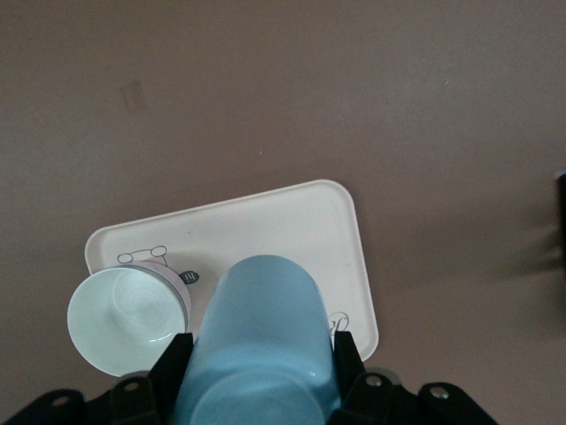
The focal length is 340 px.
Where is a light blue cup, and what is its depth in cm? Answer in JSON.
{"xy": [260, 367], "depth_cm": 11.6}
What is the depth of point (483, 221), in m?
0.38
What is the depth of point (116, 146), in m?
0.37
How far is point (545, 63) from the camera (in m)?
0.35
